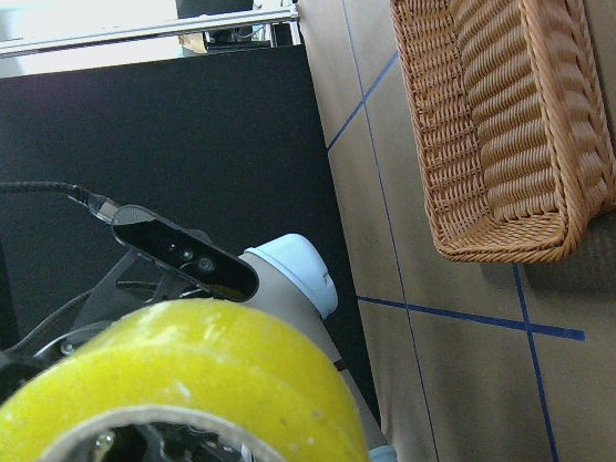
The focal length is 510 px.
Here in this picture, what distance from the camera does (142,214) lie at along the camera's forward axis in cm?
29.4

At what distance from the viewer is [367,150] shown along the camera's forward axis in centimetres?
102.0

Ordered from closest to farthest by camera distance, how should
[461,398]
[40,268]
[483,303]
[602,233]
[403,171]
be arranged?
[602,233] → [483,303] → [461,398] → [403,171] → [40,268]

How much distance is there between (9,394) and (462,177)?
475mm

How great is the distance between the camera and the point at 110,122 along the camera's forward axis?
1.351 m

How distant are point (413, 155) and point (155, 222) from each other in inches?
22.18

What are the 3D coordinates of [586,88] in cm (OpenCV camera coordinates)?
(20.9, -10.7, 38.7)

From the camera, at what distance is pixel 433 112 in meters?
0.581

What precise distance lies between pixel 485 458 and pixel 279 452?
2.409 feet

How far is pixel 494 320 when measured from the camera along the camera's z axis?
63.4 centimetres

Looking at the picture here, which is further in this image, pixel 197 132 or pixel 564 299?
pixel 197 132

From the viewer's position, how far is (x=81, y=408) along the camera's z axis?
0.107 m

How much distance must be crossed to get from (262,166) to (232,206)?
0.443ft

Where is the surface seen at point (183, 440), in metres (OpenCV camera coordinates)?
(-0.061, 0.102, 0.248)

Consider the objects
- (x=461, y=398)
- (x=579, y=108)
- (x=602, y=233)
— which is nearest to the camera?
(x=579, y=108)

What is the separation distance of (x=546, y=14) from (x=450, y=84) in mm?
208

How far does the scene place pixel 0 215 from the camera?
4.173 ft

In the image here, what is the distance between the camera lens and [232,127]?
4.541 feet

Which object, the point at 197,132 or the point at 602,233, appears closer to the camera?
the point at 602,233

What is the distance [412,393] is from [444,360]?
0.768 ft

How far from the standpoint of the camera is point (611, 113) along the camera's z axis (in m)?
0.388

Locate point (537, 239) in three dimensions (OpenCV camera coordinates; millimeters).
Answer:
(192, 7, 430)

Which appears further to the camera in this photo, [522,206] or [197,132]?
[197,132]
